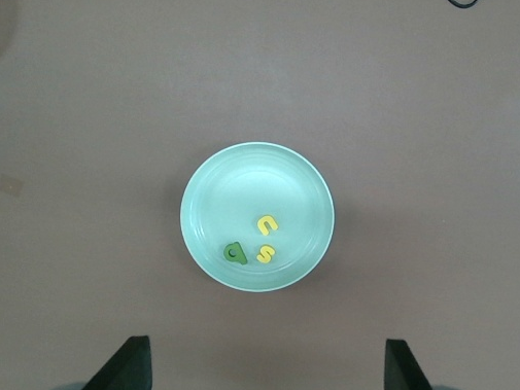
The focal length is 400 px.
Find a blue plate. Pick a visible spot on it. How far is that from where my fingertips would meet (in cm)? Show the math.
Where the fingertips would meet: at (271, 349), depth ~ 16.4 cm
Blue plate: at (257, 210), depth ~ 53.6 cm
Ahead = object depth - fingertip depth = 53.6 - 16.4 = 37.2 cm
Right of the fingertips ~ -4.3 cm
Down from the fingertips ~ -5.2 cm
Straight-line distance = sqrt(ahead**2 + right**2 + down**2) = sqrt(37.2**2 + (-4.3)**2 + (-5.2)**2) = 37.8 cm
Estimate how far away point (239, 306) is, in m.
0.56
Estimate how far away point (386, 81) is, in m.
0.52
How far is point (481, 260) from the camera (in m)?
0.57
